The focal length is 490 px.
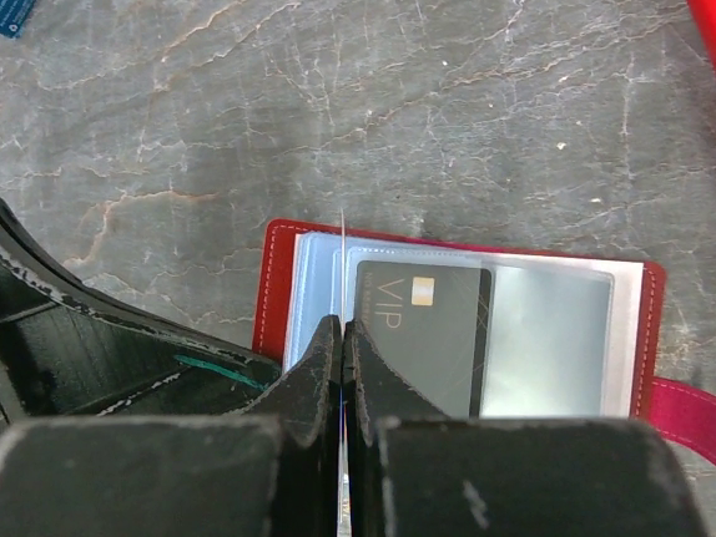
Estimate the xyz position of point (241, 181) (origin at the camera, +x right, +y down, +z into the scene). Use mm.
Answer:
(-61, -45, 254)

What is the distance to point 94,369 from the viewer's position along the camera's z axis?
0.514 ft

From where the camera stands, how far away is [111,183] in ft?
0.94

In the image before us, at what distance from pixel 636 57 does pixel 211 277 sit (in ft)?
0.71

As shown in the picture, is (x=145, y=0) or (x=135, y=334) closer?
(x=135, y=334)

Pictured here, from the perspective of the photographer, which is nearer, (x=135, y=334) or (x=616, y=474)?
(x=616, y=474)

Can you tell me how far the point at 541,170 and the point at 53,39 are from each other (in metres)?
0.32

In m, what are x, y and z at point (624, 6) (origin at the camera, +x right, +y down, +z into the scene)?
(0.104, -0.103, 0.192)

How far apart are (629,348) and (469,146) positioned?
0.10m

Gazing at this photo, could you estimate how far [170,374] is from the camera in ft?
0.55

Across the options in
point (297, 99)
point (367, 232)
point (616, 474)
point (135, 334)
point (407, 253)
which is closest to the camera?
point (616, 474)

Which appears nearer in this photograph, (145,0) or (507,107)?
(507,107)

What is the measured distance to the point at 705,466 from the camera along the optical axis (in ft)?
0.58

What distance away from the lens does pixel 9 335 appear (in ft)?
0.46

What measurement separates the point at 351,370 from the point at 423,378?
0.10m

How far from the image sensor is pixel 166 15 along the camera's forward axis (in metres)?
0.28

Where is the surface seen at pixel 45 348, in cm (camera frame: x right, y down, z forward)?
(-9.7, 2.5, 14.9)

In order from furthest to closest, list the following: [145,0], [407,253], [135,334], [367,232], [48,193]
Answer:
1. [48,193]
2. [145,0]
3. [367,232]
4. [407,253]
5. [135,334]

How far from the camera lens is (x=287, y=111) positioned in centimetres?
24.6

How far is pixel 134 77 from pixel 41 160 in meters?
0.09

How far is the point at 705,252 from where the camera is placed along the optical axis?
17.9 cm

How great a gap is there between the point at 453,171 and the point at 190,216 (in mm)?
143

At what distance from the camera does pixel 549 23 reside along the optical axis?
0.20 meters
